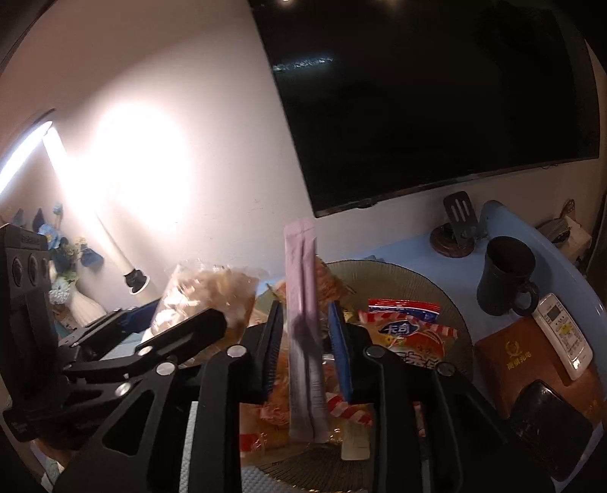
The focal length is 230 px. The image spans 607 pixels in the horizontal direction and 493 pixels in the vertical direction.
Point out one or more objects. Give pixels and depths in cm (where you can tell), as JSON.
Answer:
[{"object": "plate", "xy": [398, 277], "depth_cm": 26.3}, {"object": "mug", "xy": [505, 277]}, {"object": "television", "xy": [436, 101], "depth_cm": 19.5}]

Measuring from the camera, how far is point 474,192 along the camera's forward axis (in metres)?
0.371

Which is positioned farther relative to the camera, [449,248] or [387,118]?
[449,248]

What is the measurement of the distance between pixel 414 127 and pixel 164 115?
13.33 inches

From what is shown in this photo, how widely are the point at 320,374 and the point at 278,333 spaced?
30 millimetres

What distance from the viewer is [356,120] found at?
0.209m

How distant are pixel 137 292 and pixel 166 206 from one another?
0.500ft

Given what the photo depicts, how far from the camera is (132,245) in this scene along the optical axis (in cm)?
36.4

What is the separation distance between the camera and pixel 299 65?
176mm

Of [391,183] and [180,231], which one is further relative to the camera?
[180,231]

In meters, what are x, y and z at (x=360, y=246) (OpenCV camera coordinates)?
(0.104, -0.003, 0.421)

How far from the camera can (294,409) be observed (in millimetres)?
92

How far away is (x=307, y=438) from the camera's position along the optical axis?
83mm

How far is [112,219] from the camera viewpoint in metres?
0.330

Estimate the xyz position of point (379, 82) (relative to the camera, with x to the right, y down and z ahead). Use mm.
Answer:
(77, -170, 186)

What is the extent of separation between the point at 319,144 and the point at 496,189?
0.437m

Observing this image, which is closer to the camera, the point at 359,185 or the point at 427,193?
the point at 359,185

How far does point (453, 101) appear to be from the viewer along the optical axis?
0.192m
